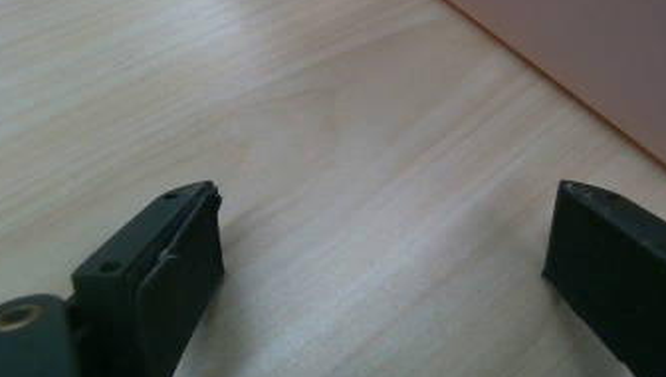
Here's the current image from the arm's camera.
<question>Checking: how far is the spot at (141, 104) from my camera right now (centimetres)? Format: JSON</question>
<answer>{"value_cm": 12.9}</answer>
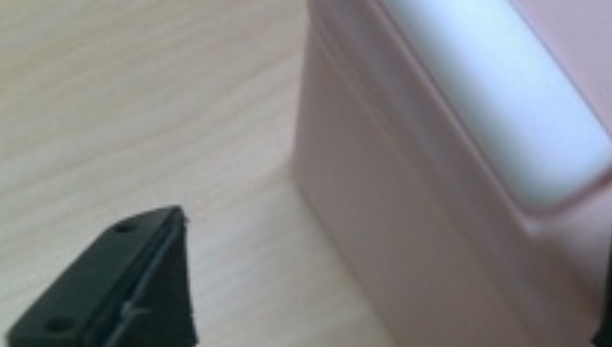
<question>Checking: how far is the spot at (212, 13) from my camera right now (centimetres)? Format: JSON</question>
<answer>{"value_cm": 28.7}</answer>
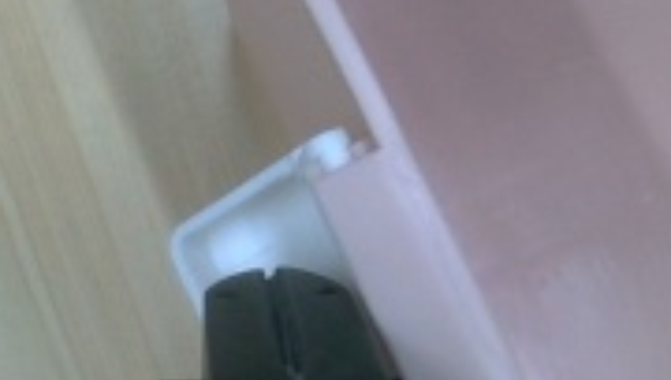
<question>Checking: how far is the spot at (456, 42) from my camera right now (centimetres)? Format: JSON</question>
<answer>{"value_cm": 22.4}</answer>
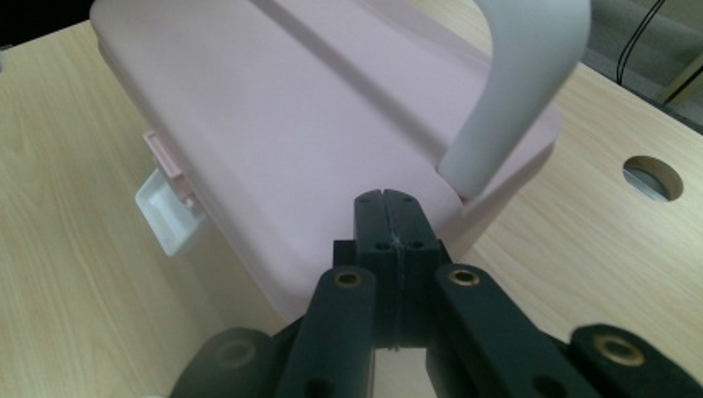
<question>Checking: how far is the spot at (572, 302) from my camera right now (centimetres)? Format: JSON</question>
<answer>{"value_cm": 26.6}</answer>
